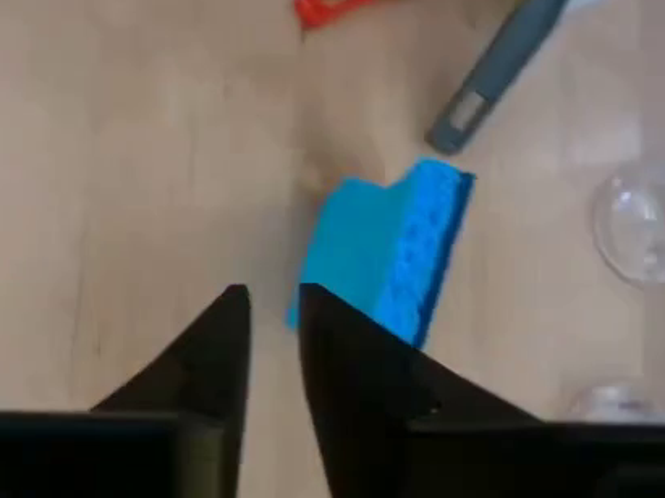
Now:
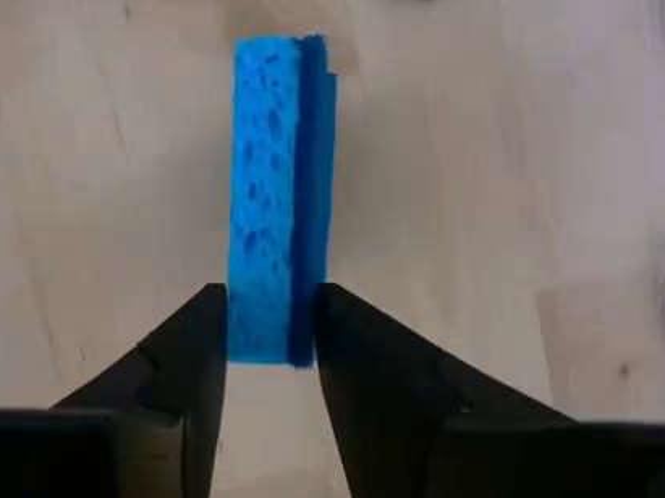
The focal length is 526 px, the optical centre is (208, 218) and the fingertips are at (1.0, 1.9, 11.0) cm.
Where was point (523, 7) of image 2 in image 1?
[505, 183]
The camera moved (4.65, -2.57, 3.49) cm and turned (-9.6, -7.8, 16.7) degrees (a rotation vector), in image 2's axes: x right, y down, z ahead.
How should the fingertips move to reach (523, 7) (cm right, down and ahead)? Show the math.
In image 1: (505, 183)
Lens distortion: small
Corrected for the turn = (505, 183) rotated by (9.6, 7.8, -16.7) degrees = (582, -22)
Shift in x = 582 - 523 = 59 px
Pixels from centre = 582 - 208 = 374 px
Depth = (focal length * move right - pixels from centre * move ahead) / shift = (526 * 4.65 - 374 * 3.49) / 59 = (2445.9 - 1305.26) / 59 = 1140.64 / 59 = 19.3 cm
Right of the camera ≈ 11.7 cm
Down from the camera ≈ -7.9 cm
From the fingertips = (right, down, depth) - fingertips = (11.7, -7.9, 19.3) - (1.0, 1.9, 11.0) = (10.7, -9.8, 8.3) cm
If I closed now, would that point be between the fingertips? no
